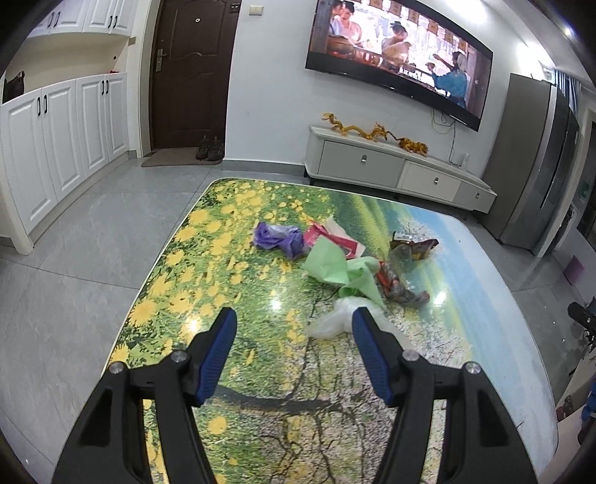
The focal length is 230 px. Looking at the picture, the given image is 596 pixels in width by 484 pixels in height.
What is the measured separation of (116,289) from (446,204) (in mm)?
2460

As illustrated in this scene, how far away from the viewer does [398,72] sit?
1104 millimetres

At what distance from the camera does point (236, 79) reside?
1.198 metres

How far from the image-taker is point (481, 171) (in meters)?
1.642

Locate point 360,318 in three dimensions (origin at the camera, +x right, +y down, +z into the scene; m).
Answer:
(0.032, 0.033, 0.104)

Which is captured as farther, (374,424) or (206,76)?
(206,76)

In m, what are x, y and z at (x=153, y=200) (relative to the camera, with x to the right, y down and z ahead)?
(-0.891, -0.317, 1.217)

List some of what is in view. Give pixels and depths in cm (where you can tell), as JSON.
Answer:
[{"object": "red-and-white wrapper", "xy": [337, 238]}, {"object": "crumpled purple bag", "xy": [279, 238], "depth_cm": 27.8}, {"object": "worktop", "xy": [495, 335]}, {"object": "clear plastic bag", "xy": [331, 320]}, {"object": "crushed patterned wrapper", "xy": [400, 288], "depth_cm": 23.6}, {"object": "brown snack packet", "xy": [413, 247], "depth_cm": 28.1}]

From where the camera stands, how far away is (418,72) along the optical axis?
108.5 centimetres

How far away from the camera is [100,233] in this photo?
2.997ft

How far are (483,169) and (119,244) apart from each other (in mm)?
2997

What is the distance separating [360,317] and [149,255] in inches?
40.04

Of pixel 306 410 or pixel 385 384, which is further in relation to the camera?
pixel 306 410

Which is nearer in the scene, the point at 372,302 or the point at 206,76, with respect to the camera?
the point at 372,302

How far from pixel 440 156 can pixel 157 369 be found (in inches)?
85.80

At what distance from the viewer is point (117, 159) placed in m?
1.582

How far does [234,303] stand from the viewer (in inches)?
8.68

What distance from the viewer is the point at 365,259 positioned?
24.2cm
